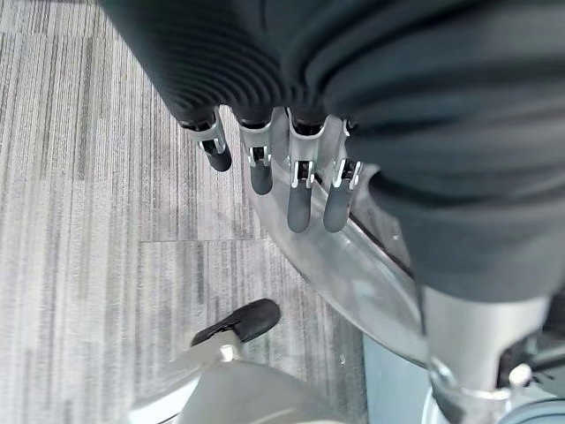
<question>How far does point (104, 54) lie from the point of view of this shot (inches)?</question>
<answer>23.2 inches</answer>
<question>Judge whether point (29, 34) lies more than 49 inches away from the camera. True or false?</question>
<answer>false</answer>
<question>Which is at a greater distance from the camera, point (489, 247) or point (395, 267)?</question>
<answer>point (395, 267)</answer>
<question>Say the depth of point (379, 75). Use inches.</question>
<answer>2.2 inches</answer>
